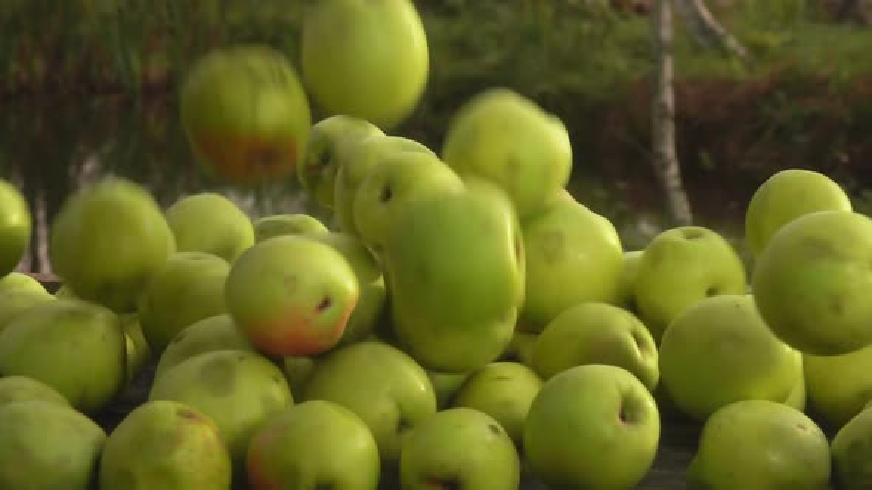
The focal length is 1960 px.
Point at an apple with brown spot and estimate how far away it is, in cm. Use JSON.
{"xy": [291, 295], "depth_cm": 107.3}
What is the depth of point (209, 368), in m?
1.08
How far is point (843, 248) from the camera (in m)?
1.07
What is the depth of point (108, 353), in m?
1.17
